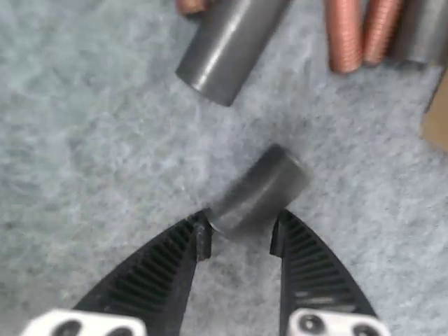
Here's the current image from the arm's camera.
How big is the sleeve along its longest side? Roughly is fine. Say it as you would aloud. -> Thirty-five millimetres.
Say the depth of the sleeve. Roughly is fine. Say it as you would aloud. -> One hundred three millimetres.
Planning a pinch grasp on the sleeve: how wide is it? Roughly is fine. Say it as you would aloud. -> Eighteen millimetres.
